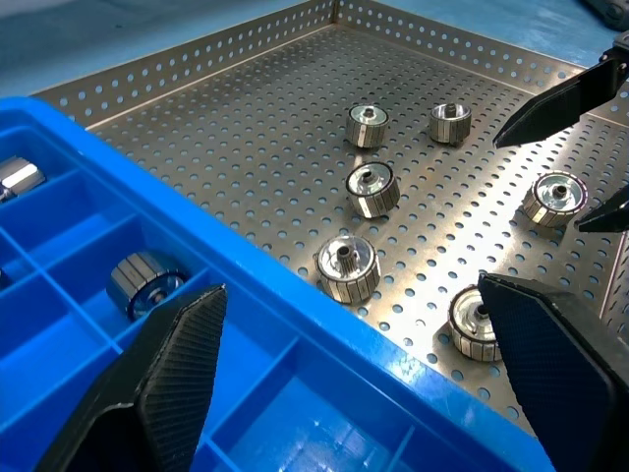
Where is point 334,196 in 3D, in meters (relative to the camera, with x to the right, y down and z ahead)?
(0.015, -0.033, 0.309)

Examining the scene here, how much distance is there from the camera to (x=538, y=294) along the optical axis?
0.259ft

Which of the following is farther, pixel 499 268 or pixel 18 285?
pixel 499 268

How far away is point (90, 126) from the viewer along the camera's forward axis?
35.7 cm

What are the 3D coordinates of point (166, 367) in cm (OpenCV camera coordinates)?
(-2.6, 2.3, 6.8)

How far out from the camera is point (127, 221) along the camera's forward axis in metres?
0.21

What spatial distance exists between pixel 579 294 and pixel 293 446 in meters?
0.21

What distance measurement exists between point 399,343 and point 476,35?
1.297 ft

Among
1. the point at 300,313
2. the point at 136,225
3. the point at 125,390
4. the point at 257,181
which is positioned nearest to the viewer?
the point at 125,390

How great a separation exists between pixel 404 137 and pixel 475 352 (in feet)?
0.73

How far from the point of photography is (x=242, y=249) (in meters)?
0.17

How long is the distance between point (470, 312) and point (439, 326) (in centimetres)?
2.2

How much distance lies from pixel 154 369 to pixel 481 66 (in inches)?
19.84

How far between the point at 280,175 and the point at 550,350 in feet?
0.89

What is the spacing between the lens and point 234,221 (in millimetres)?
282

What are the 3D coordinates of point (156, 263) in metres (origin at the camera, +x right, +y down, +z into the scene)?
(-0.084, 0.013, 0.204)

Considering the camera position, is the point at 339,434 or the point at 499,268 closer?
the point at 339,434

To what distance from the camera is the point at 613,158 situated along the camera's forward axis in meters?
0.36

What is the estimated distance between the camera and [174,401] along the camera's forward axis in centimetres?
7.0

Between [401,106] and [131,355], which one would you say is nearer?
[131,355]

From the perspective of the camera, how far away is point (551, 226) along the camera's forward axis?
11.46 inches

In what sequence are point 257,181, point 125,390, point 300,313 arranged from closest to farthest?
point 125,390
point 300,313
point 257,181

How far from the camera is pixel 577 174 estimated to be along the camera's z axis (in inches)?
13.38
